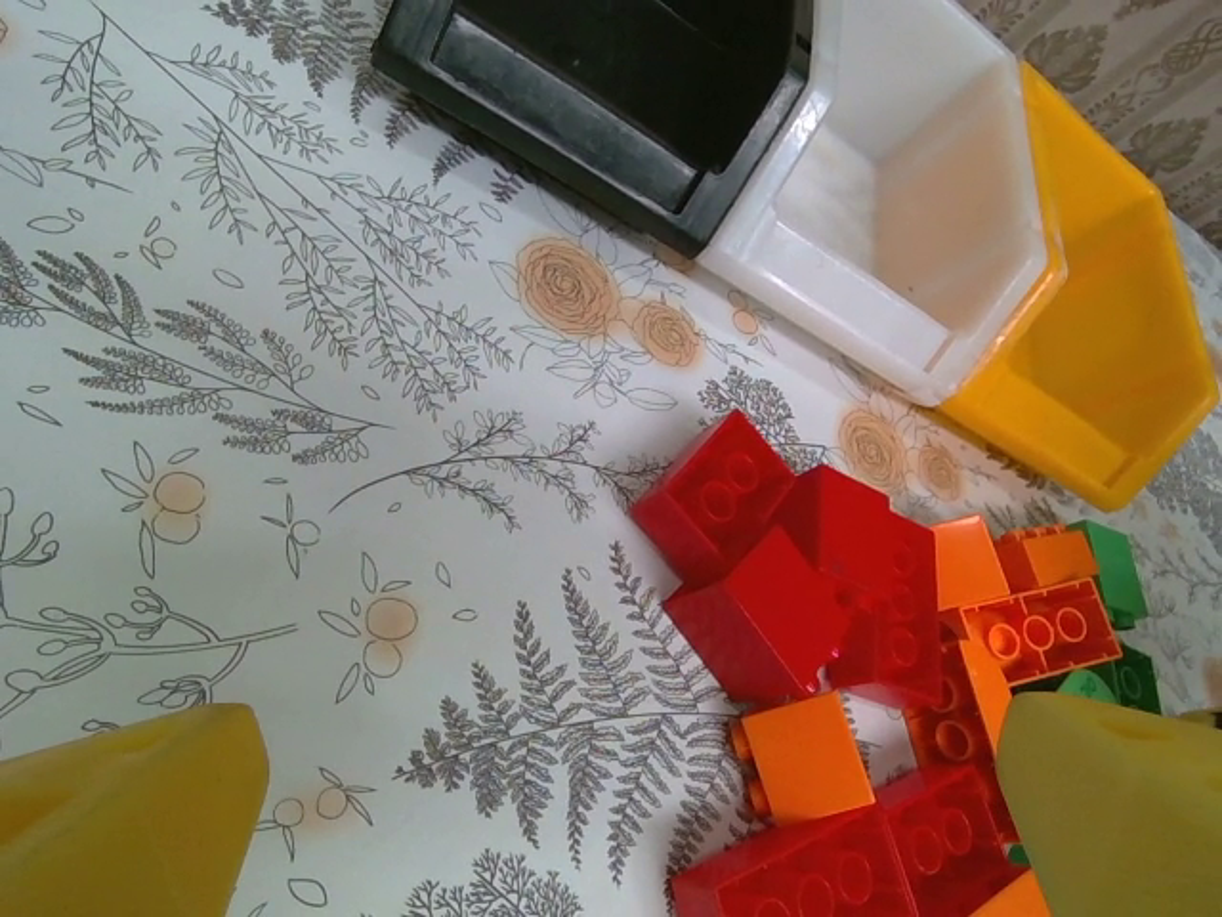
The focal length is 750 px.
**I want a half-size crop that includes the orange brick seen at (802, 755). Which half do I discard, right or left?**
left

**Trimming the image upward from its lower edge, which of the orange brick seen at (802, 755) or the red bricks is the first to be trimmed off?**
the orange brick

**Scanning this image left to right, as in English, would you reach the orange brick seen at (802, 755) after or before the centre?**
after

